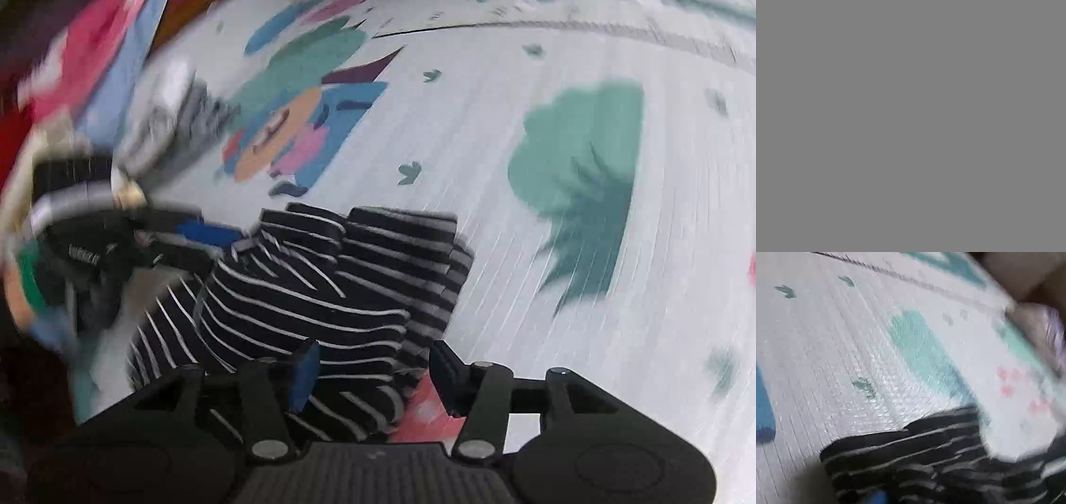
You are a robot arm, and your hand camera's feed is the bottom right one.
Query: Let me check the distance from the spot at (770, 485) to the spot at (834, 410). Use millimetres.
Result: 88 millimetres
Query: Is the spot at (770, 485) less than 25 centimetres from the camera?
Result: Yes
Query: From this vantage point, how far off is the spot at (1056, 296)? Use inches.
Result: 63 inches
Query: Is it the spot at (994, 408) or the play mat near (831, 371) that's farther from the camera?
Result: The spot at (994, 408)
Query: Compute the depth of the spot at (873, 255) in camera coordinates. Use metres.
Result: 0.55 metres
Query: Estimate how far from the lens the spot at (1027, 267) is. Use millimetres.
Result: 1337 millimetres
